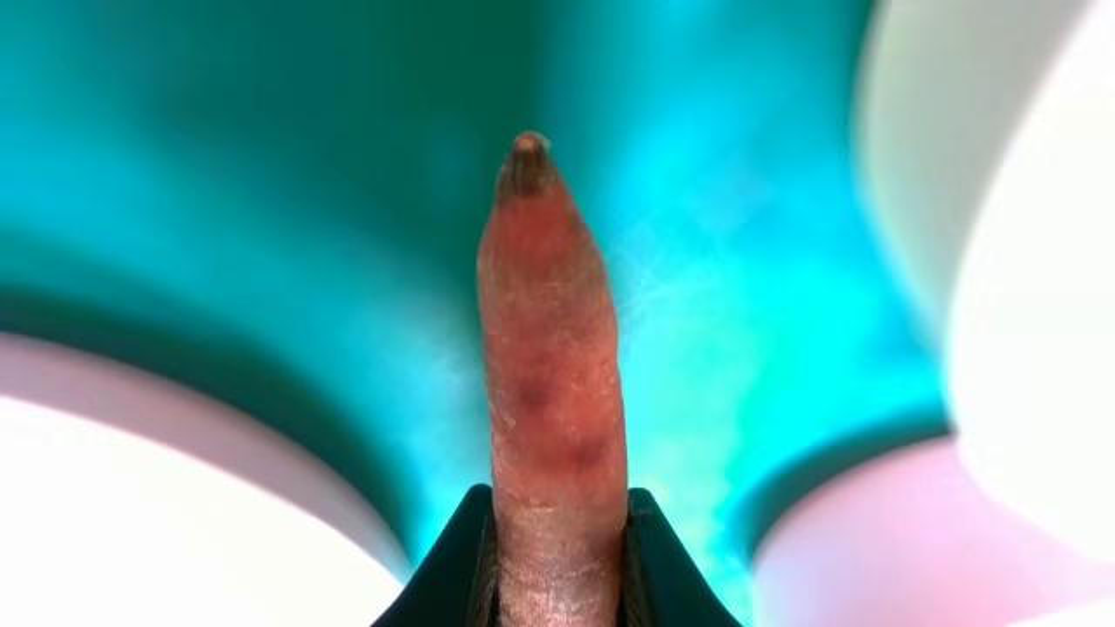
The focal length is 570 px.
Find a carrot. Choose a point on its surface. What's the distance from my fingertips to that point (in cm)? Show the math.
Where the fingertips would meet: pixel (553, 515), depth ≈ 9.5 cm
Carrot: pixel (547, 310), depth ≈ 7.2 cm
Ahead = object depth − fingertip depth = 7.2 − 9.5 = -2.3 cm
Right of the fingertips ≈ 0.0 cm
Down from the fingertips ≈ -3.4 cm
Total distance = √(ahead² + right² + down²) = √((-2.3)² + 0.0² + (-3.4)²) = 4.1 cm
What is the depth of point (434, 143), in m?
0.087
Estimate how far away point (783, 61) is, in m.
0.084
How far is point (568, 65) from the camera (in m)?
0.082
